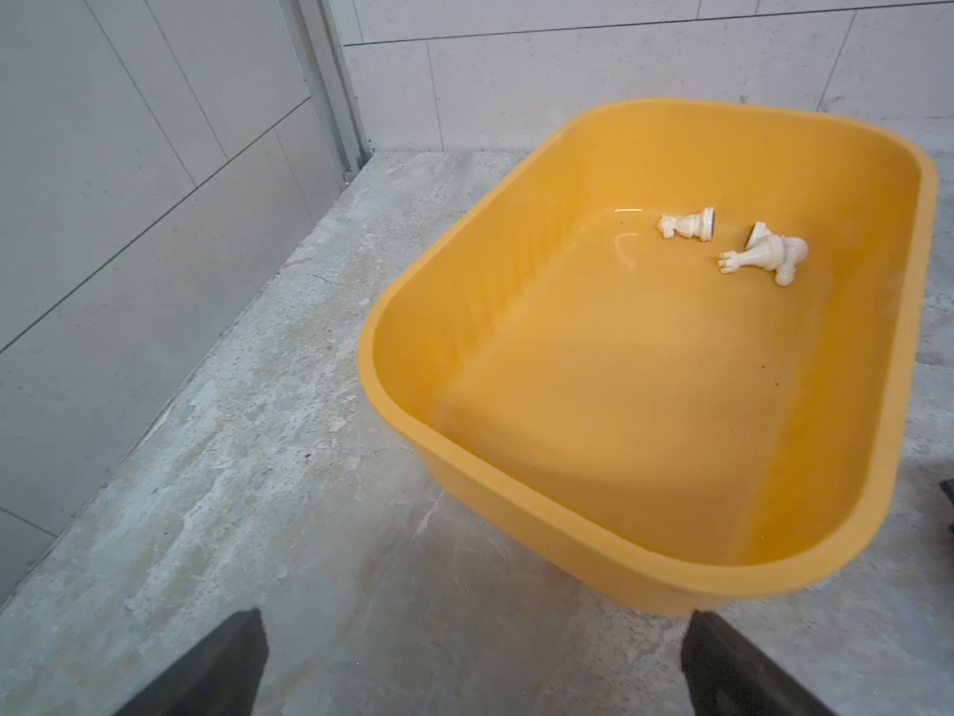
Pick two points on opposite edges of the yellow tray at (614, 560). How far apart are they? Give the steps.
Actual span ≈ 16.6 cm
Edges: (370, 314), (910, 387)
Apparent span = √((910 - 370)² + (387 - 314)²) = 545 px
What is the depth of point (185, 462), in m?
0.22
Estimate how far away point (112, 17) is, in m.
0.26
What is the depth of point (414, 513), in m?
0.19
